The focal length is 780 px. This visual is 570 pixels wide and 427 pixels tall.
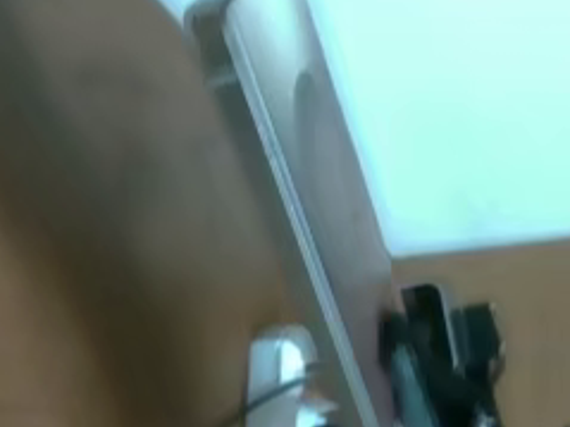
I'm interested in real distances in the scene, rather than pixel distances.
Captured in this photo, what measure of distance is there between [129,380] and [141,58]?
0.714ft

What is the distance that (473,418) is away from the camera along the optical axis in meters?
0.228

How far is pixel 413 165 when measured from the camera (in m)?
0.829

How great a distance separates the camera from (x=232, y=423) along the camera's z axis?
60.5cm

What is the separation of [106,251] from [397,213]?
55.0 cm

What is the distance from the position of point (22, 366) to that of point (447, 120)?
18.74 inches

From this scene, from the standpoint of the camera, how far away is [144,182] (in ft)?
1.716

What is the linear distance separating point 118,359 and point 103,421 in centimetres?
3.8

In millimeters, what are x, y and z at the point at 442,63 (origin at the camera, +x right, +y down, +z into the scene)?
(130, -124, 643)

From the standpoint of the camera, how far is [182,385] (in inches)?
21.27

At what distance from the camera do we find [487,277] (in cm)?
102.3

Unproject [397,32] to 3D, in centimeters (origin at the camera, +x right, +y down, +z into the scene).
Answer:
(8.7, -14.1, 60.5)

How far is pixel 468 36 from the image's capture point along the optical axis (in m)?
0.609

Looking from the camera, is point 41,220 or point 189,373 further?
point 189,373

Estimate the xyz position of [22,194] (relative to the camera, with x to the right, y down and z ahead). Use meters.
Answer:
(-0.138, -0.010, 0.407)

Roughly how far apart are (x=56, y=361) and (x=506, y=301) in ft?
2.327

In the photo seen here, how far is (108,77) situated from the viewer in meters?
0.495

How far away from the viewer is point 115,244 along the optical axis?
48.2 cm

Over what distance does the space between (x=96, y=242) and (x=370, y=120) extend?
354 millimetres
